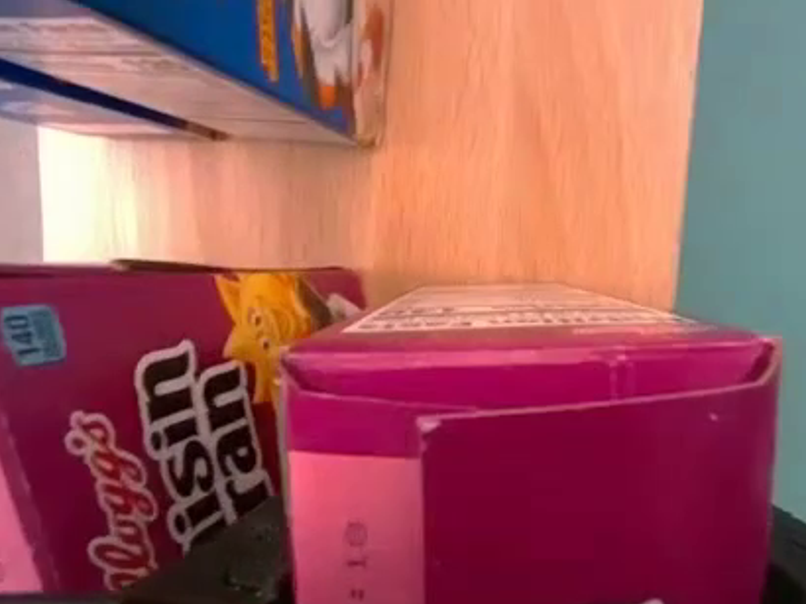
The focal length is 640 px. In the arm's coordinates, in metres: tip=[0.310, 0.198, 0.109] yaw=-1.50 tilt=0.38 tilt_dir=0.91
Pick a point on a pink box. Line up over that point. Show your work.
Pink box: pixel (535, 506)
Spot straight below the gripper: (500, 463)
Offset right in the image ~ 0.015 m
Offset up in the image ~ 0.012 m (measured parallel to the ground, though from here the point appears below the landing spot)
Image right, in the arm's axes = (cos(yaw), sin(yaw)) = (cos(-1.50), sin(-1.50)) = (0.071, -0.997)
Image up, in the arm's axes = (-sin(yaw), cos(yaw)) = (0.997, 0.071)
Move = offset right * image right + offset up * image up = 0.015 * (0.071, -0.997) + 0.012 * (0.997, 0.071) = (0.013, -0.014) m
Goal = tip + move = (0.310, 0.198) + (0.013, -0.014) = (0.323, 0.184) m
Length of the move = sqrt(0.013**2 + (-0.014)**2) = 0.019 m
Lined up before moving (within 0.02 m)? 0.019 < 0.02, so yes
